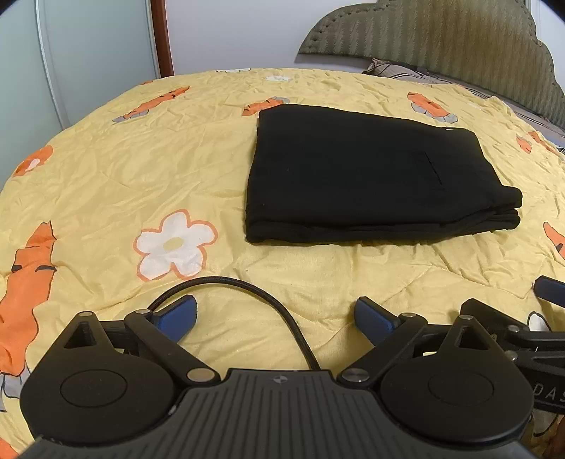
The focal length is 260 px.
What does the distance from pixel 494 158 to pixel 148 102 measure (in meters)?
0.647

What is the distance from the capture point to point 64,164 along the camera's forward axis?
288 millimetres

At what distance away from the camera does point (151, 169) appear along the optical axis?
10.52 inches

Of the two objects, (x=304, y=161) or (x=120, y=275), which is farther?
(x=304, y=161)

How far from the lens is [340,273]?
175mm

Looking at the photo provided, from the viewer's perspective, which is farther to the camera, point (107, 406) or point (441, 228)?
point (441, 228)

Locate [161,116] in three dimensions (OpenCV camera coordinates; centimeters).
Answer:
(-20.1, -20.5, 38.3)

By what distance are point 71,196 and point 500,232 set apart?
0.464m

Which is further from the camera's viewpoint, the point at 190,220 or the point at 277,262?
the point at 190,220

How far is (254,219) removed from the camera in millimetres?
188

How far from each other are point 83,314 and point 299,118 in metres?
0.283

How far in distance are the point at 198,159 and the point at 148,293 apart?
0.169 m

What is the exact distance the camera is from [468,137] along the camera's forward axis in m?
0.270

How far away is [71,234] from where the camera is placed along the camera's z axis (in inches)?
7.67

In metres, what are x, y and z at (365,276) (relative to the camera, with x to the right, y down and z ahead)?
(0.056, 0.025, 0.175)

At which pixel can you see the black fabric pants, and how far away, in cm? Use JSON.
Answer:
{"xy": [374, 176], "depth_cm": 21.8}

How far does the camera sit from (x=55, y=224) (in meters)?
0.203

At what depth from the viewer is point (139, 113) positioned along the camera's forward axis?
0.407 metres
